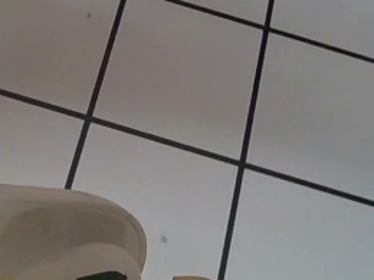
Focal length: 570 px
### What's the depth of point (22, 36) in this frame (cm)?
Close to 35.3 cm.

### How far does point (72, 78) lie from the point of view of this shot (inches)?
Close to 13.9 in.

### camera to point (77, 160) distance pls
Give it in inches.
The camera is 13.4 in from point (77, 160).

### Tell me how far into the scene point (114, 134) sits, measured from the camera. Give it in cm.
About 35.1 cm from the camera.

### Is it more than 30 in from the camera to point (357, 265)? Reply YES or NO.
NO

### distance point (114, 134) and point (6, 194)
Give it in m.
Close to 0.254 m.

